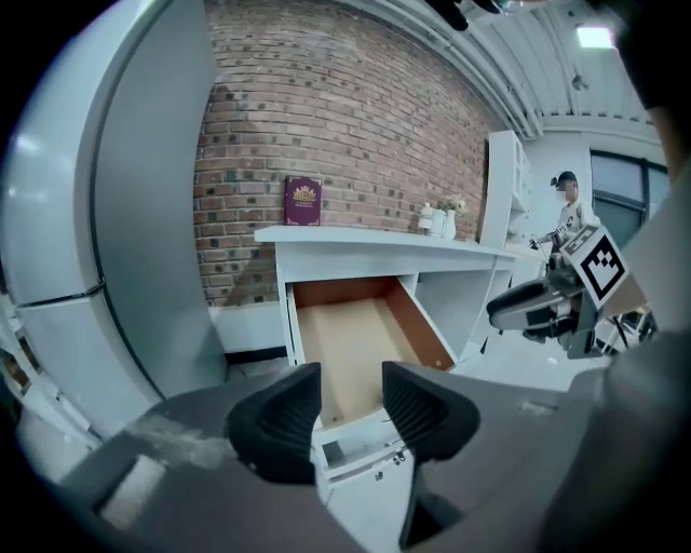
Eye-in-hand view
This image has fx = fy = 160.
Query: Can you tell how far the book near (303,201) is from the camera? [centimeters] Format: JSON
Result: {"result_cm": 65.9}
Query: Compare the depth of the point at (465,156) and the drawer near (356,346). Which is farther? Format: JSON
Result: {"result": "point at (465,156)"}
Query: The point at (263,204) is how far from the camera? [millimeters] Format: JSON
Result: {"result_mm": 632}
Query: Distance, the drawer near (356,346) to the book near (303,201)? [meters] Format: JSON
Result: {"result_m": 0.620}
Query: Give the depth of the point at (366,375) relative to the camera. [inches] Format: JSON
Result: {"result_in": 12.7}
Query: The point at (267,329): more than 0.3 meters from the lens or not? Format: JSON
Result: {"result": true}
